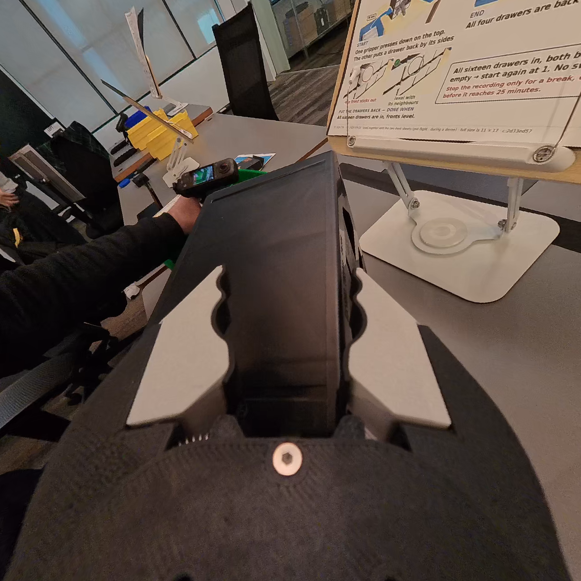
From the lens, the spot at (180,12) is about 359.5 cm away.
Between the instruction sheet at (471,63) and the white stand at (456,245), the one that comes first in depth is the instruction sheet.
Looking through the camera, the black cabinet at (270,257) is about 18.0 cm away.
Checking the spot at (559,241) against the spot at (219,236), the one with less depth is the spot at (219,236).
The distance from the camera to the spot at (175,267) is 22.4 cm.
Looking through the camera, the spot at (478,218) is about 37.2 cm away.
